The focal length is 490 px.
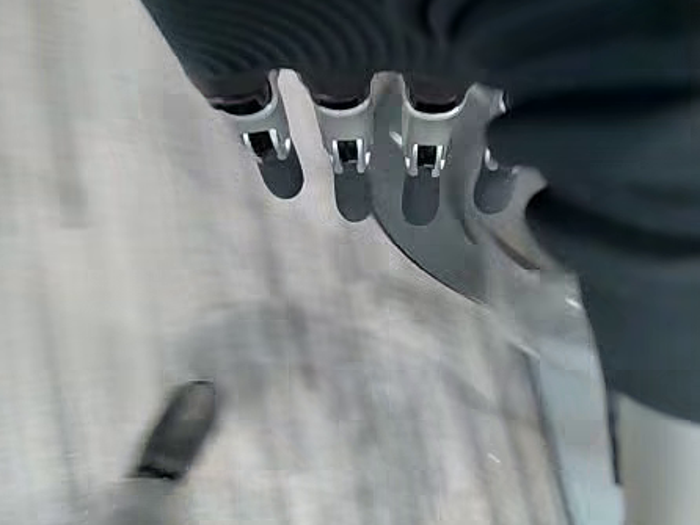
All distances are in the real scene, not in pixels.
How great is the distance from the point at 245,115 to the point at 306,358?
50.8 centimetres

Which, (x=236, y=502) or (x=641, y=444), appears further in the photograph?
(x=236, y=502)

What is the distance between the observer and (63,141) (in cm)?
58.6

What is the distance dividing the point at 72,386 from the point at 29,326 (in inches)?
3.03

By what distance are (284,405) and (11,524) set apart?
279 millimetres

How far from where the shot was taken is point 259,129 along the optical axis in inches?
5.80

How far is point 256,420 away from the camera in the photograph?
1.933 ft

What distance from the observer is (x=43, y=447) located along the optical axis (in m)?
0.53

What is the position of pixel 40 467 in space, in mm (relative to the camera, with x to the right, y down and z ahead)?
(-310, 208, 529)

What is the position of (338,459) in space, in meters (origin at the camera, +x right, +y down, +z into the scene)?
(-0.013, 0.243, 0.603)

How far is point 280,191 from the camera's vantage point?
7.62 inches

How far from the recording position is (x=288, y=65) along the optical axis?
0.10 meters

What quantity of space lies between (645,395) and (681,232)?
0.04 m

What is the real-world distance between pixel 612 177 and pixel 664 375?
3.7 cm

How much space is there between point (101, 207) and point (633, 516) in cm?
60.3

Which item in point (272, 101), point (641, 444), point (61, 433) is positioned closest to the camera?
point (641, 444)

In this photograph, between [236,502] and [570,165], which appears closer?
[570,165]

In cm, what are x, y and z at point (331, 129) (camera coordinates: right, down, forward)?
(-0.5, -4.4, 16.4)

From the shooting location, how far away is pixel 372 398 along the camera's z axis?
626mm

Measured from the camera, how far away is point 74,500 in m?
0.53

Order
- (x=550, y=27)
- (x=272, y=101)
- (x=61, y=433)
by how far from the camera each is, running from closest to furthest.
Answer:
(x=550, y=27) < (x=272, y=101) < (x=61, y=433)

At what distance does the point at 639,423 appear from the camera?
8.5 centimetres

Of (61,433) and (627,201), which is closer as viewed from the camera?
(627,201)
